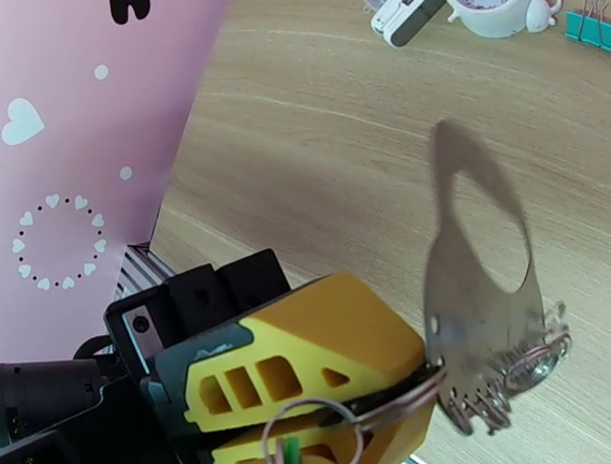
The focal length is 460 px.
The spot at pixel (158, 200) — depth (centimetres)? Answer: 75
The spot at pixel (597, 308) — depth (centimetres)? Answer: 29
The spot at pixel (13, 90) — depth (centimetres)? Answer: 51
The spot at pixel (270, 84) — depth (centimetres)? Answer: 55
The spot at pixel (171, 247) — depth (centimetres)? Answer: 65
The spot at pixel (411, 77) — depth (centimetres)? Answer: 43
